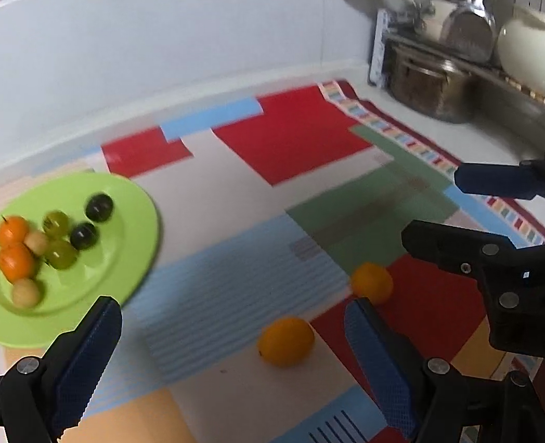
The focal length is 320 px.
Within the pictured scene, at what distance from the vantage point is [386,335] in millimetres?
88

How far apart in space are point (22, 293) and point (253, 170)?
27.2 centimetres

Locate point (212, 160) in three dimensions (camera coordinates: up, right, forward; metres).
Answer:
(0.073, -0.071, 0.374)

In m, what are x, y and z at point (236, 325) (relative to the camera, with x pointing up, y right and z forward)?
(-0.077, -0.025, 0.225)

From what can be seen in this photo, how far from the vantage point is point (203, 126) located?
422mm

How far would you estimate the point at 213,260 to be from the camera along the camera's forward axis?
26.9 centimetres

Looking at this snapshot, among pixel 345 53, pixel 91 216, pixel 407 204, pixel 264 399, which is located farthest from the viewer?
pixel 345 53

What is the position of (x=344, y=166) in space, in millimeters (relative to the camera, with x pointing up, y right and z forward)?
(66, 88, 378)

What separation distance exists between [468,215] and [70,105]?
50.4cm

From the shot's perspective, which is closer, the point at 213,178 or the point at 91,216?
the point at 91,216

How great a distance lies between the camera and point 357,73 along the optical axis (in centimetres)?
56.6

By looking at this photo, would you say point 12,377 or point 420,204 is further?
point 420,204

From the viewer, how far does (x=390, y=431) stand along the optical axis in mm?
170

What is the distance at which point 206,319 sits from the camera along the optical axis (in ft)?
0.745

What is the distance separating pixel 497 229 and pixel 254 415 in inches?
12.91

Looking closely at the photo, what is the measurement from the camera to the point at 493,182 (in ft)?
0.486

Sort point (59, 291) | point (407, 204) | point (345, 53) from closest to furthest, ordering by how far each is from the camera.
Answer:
point (59, 291) → point (407, 204) → point (345, 53)

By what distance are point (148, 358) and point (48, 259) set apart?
0.422ft

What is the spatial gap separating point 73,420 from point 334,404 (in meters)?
0.171

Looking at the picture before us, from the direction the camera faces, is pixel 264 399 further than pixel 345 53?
No

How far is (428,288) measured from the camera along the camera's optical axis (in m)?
0.255

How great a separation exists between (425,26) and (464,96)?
14.0cm

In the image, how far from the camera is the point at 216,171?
0.361 meters
